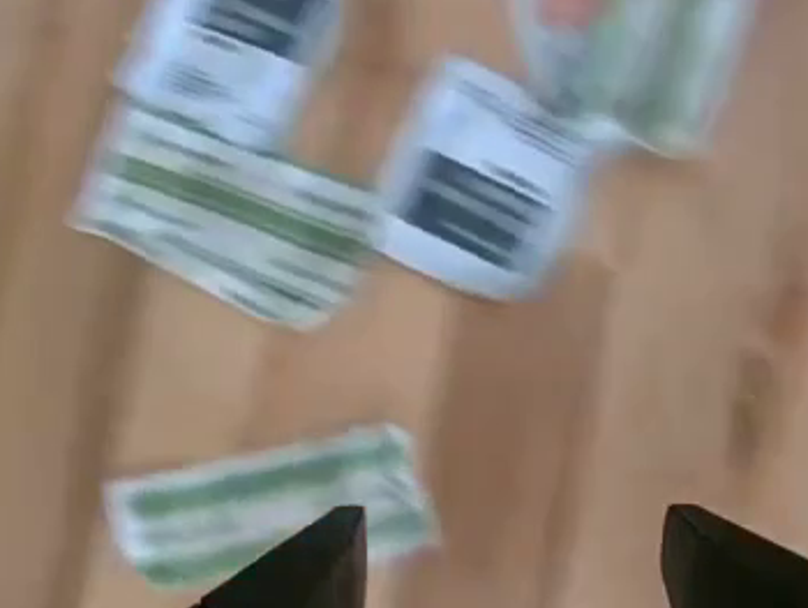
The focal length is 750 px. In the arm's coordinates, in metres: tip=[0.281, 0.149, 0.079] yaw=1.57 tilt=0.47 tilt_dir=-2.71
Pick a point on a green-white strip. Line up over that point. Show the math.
Green-white strip: at (268, 502)
Spot straight below the gripper: (564, 495)
Offset right in the image ≈ -0.080 m
Offset up in the image ≈ -0.003 m
Image right, in the arm's axes = (cos(yaw), sin(yaw)) = (cos(1.57), sin(1.57)) = (0.001, 1.000)
Image up, in the arm's axes = (-sin(yaw), cos(yaw)) = (-1.000, 0.001)
Move = offset right · image right + offset up · image up = -0.080 · (0.001, 1.000) + (-0.003) · (-1.000, 0.001) = (0.003, -0.080) m
Goal = tip + move = (0.281, 0.149) + (0.003, -0.080) = (0.284, 0.069) m
Length of the move = √(0.003² + (-0.080)²) = 0.080 m
Lined up before the move (within 0.02 m)? 0.080 ≥ 0.02, so no
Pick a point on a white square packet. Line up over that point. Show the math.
White square packet: at (483, 195)
Spot straight below the gripper: (564, 495)
Offset right in the image ≈ -0.021 m
Offset up in the image ≈ 0.079 m
Image right, in the arm's axes = (cos(yaw), sin(yaw)) = (cos(1.57), sin(1.57)) = (0.001, 1.000)
Image up, in the arm's axes = (-sin(yaw), cos(yaw)) = (-1.000, 0.001)
Move = offset right · image right + offset up · image up = -0.021 · (0.001, 1.000) + 0.079 · (-1.000, 0.001) = (-0.079, -0.021) m
Goal = tip + move = (0.281, 0.149) + (-0.079, -0.021) = (0.202, 0.128) m
Length of the move = √((-0.079)² + (-0.021)²) = 0.082 m
Lined up before the move (within 0.02 m)? 0.082 ≥ 0.02, so no
